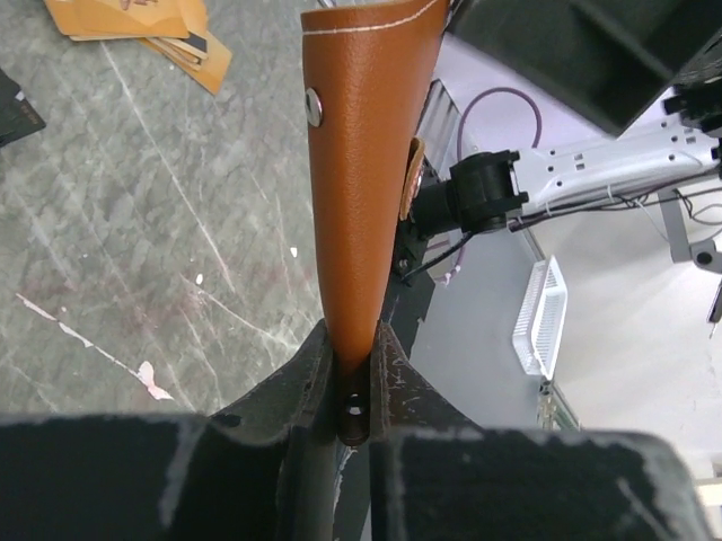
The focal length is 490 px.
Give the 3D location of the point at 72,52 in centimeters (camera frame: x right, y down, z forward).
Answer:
(-19.5, -14.8, 33.4)

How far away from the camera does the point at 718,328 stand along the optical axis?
1314 mm

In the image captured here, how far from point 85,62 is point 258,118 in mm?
152

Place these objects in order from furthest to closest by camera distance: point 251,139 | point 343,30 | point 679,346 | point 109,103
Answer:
point 679,346 → point 251,139 → point 109,103 → point 343,30

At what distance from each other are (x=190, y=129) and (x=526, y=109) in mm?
587

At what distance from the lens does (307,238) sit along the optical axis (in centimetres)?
47.8

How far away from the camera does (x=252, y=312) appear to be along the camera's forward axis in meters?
0.408

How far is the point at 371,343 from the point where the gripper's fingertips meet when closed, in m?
0.034

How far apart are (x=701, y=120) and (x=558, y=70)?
212 mm

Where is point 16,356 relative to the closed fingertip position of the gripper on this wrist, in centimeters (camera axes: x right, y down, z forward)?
(-19.1, 3.0, 12.6)

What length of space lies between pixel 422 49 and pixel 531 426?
0.840 meters

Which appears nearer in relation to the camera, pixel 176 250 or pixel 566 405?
pixel 176 250

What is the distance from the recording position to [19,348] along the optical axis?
10.91 inches

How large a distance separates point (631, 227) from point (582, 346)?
0.563 m

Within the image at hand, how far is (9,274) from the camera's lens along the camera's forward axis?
281 mm

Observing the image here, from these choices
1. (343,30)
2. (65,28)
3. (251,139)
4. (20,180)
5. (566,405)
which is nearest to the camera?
(343,30)

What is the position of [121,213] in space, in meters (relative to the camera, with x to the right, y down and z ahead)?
(-0.164, -0.039, 0.338)

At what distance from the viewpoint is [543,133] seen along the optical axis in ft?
2.655

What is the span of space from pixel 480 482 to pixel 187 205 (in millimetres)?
383

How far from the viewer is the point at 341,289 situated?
105 mm

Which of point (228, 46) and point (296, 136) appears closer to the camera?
point (228, 46)

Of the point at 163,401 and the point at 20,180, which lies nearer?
the point at 20,180

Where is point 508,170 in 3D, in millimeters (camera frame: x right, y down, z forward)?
(162, -109, 529)

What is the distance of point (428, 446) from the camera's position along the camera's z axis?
0.032 metres

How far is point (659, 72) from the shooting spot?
146 millimetres

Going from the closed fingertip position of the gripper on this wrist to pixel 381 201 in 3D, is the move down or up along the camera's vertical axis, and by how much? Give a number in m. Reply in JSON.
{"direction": "up", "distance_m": 0.032}

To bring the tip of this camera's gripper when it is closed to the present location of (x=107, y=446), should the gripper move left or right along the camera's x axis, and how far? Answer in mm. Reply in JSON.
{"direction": "left", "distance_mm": 16}
